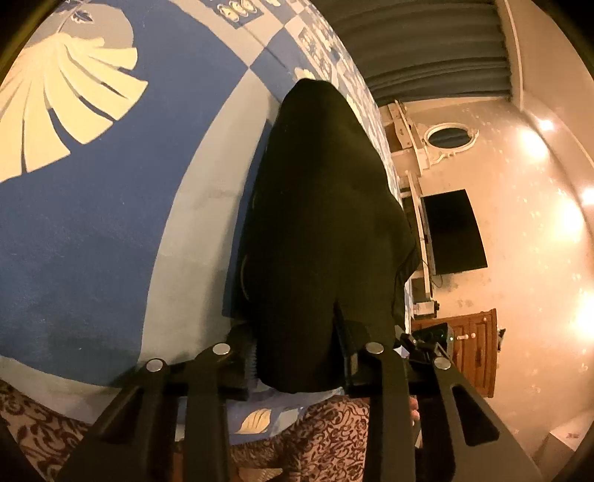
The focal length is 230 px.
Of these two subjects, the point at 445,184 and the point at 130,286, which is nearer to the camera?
the point at 130,286

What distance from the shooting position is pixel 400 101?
252.1cm

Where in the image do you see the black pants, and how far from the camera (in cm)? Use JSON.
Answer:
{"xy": [319, 229], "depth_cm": 11.5}

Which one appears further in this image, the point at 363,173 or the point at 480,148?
the point at 480,148

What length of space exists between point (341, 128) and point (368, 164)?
0.116 feet

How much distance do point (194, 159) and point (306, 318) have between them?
97 millimetres

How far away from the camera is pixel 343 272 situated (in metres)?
0.12

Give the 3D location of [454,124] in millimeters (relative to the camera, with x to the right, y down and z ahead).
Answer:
(2182, -1705, 2262)

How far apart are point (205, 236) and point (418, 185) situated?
8.667 ft

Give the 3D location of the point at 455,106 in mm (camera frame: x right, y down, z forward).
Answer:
(2399, -2141, 2348)

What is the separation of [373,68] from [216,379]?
3.29m

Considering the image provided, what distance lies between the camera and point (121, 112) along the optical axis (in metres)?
0.07

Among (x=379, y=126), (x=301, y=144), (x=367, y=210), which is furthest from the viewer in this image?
(x=379, y=126)

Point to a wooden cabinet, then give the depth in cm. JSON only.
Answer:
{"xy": [472, 352], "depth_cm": 109.6}

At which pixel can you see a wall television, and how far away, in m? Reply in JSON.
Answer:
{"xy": [453, 233], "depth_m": 1.705}

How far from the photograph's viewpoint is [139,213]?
0.08 metres

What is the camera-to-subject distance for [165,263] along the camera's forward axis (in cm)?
8.6

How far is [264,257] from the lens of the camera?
0.11m

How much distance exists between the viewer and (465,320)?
1233 mm

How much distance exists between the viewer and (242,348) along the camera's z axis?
83mm
